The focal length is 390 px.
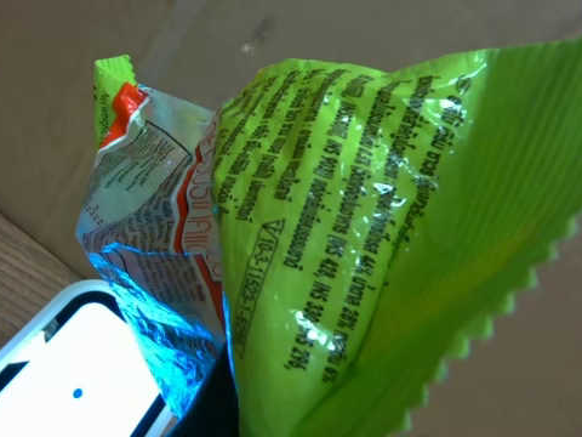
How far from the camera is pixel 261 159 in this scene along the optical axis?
7.2cm

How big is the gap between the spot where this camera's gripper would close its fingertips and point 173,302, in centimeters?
2.5

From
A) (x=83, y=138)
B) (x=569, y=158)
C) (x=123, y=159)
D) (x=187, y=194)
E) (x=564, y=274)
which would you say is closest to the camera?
(x=569, y=158)

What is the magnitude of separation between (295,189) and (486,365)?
254 mm

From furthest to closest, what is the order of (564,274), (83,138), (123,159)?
(83,138)
(564,274)
(123,159)

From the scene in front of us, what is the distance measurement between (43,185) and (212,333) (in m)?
0.244

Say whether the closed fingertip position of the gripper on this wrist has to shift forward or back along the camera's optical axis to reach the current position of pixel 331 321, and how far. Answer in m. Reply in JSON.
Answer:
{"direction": "back", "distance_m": 0.031}

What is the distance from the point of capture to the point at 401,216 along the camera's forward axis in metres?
0.066

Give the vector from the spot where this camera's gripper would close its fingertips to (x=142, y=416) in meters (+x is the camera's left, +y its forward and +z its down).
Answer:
(0.068, 0.100, 0.067)

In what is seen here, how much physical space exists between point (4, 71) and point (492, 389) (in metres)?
0.378

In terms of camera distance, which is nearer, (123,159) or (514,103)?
(514,103)

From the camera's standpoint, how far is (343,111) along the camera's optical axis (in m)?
0.069

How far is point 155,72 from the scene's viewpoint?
0.214m

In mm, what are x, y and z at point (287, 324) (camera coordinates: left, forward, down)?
(1, 63, 17)

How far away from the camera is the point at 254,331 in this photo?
0.209ft

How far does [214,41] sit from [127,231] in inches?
5.44

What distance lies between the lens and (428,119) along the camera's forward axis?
6.7 cm

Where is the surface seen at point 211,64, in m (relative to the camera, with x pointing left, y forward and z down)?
(0.042, 0.206, -0.082)

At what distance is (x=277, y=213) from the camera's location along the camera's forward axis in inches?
2.63

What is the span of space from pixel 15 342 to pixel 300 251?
0.609ft

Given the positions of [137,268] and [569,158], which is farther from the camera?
[137,268]

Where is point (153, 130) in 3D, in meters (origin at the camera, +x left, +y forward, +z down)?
(0.040, 0.112, -0.026)

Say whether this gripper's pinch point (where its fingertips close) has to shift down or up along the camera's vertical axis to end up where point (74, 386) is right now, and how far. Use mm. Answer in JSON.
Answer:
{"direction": "down", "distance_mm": 48}

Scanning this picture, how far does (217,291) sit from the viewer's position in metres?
0.083

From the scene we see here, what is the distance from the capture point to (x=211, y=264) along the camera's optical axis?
0.082 metres

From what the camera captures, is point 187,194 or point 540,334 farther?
point 540,334
